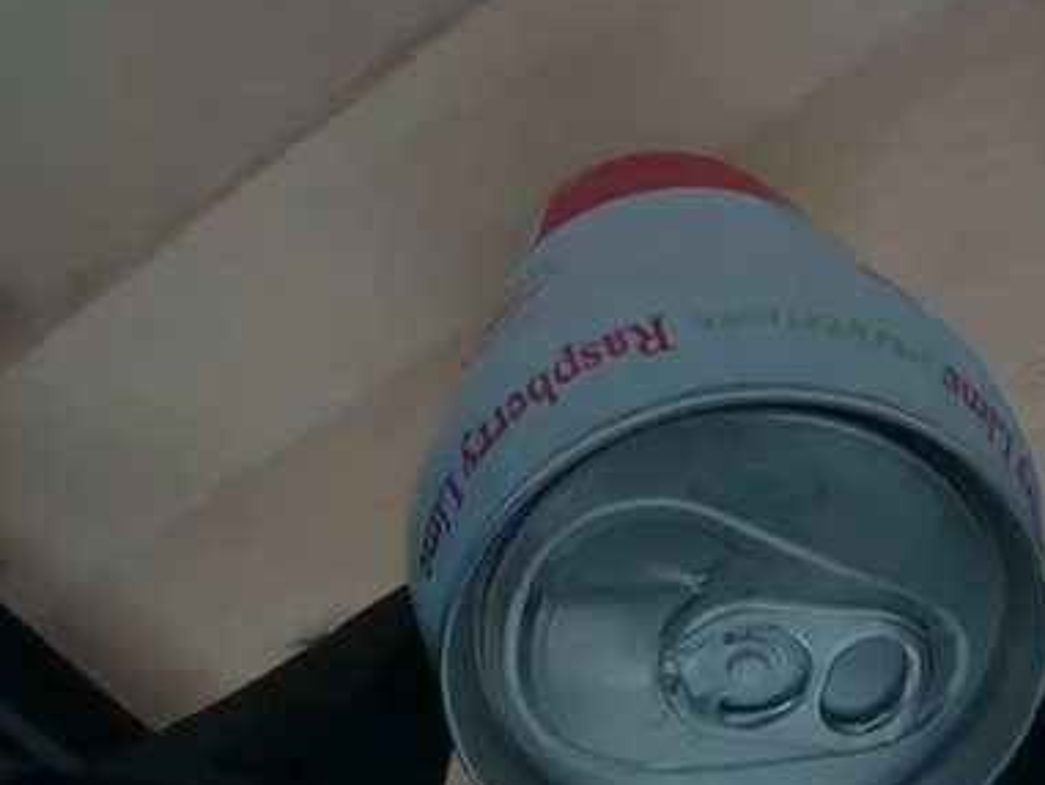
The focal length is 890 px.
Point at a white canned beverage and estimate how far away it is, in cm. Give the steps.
Location: (730, 572)
Edges: (448, 418), (1037, 698)
Apparent size = √((1037 - 448)² + (698 - 418)²) = 652 px
Real size ≈ 6.1 cm
Distance = focal length × real size / apparent size = 890 × 6.1 / 652 = 8.3 cm
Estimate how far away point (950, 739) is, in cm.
8.6
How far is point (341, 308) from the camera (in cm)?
18.1
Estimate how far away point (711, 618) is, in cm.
7.7
